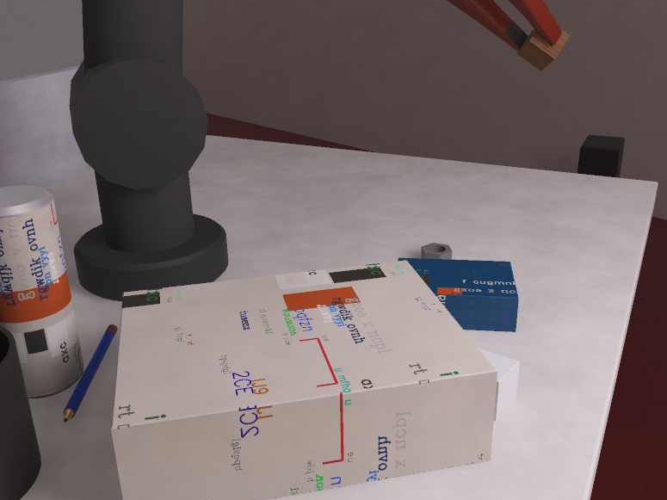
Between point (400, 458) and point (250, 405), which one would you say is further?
point (400, 458)

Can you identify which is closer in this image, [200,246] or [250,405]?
[250,405]

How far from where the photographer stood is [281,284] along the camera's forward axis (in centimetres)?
49.2

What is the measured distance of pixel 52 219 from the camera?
0.451 m

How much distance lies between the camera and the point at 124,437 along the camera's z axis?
13.83 inches

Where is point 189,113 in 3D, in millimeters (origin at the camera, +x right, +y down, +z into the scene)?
(-114, -108, 569)

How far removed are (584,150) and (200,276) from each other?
6.051 feet

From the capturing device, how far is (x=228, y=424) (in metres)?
0.362

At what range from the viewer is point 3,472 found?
377mm

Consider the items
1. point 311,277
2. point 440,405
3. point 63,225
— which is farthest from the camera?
point 63,225

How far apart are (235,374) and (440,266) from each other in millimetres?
251

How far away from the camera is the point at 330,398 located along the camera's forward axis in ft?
1.214

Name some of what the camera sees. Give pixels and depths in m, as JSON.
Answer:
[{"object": "block", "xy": [541, 49], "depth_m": 0.702}, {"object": "pen", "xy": [89, 373], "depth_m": 0.492}, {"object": "box", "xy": [472, 291], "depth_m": 0.547}, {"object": "nut", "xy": [436, 251], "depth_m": 0.675}]

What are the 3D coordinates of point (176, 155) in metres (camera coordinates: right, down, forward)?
(-0.126, -0.076, 0.577)

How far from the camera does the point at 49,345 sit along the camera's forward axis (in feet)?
1.526

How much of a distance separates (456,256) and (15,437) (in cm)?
42.6

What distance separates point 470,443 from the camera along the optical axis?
0.403 metres

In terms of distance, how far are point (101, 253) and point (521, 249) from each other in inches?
15.30
